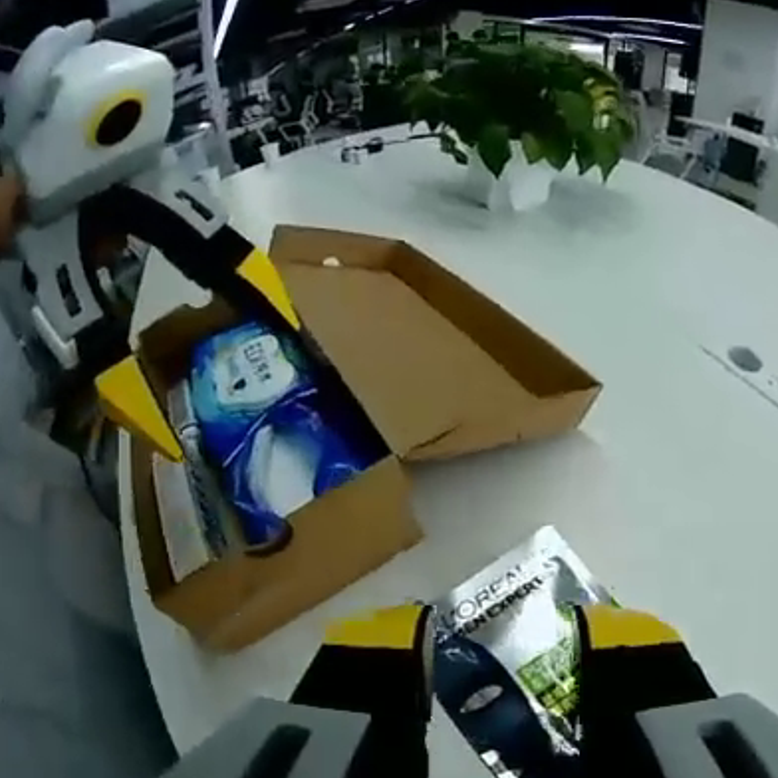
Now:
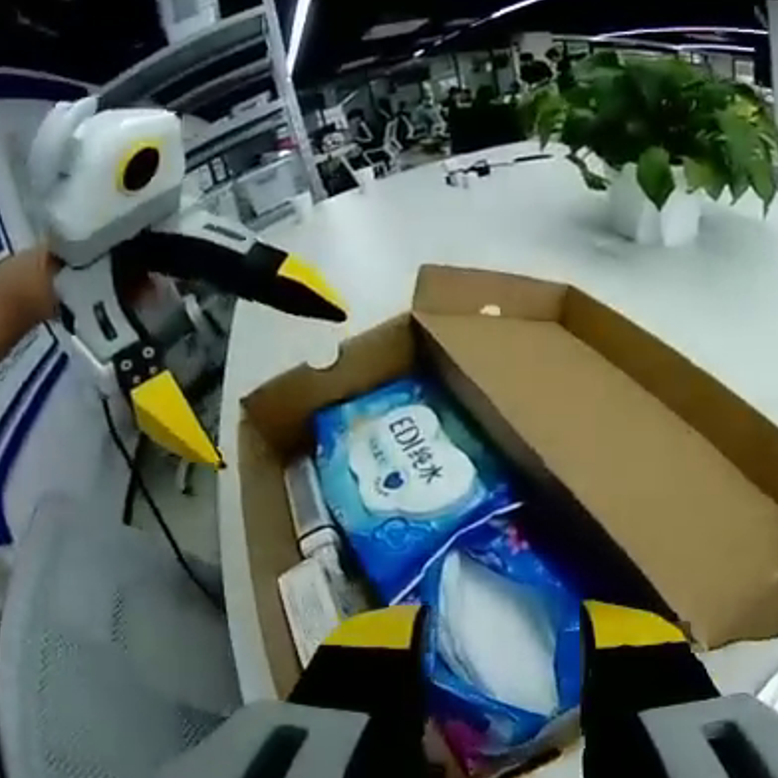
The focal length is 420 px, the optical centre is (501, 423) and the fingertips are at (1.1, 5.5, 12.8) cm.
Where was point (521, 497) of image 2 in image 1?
[317, 385]
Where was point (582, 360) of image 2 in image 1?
[399, 297]
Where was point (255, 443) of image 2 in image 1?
[147, 368]
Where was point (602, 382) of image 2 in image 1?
[406, 311]
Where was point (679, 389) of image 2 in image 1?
[468, 315]
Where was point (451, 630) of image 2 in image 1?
[257, 473]
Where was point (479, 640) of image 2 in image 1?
[271, 476]
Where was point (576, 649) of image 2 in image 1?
[331, 479]
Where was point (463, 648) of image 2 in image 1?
[260, 481]
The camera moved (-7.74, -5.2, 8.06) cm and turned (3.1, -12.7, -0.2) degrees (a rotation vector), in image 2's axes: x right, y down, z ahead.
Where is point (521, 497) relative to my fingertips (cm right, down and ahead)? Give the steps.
Match in image 1: (317, 385)
Lens distortion: too large to triangulate
Estimated depth ≈ 22.5 cm
Right of the camera = (x - centre x) × depth / focal length = (521 - 501) × 22.5 / 420 = 1.1 cm
Down from the camera = (y - centre y) × depth / focal length = (497 - 423) × 22.5 / 420 = 4.0 cm
Offset = (right, down, depth) - fingertips = (1.1, 4.0, 22.5) - (1.1, 5.5, 12.8) = (0.0, -1.5, 9.7) cm
Between the fingers? no
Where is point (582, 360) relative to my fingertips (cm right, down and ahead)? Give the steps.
Match in image 1: (399, 297)
Lens distortion: too large to triangulate
Estimated depth ≈ 32.7 cm
Right of the camera = (x - centre x) × depth / focal length = (582 - 501) × 32.7 / 420 = 6.3 cm
Down from the camera = (y - centre y) × depth / focal length = (360 - 423) × 32.7 / 420 = -4.9 cm
Offset = (right, down, depth) - fingertips = (6.3, -4.9, 32.7) - (1.1, 5.5, 12.8) = (5.2, -10.4, 19.9) cm
Between the fingers? no
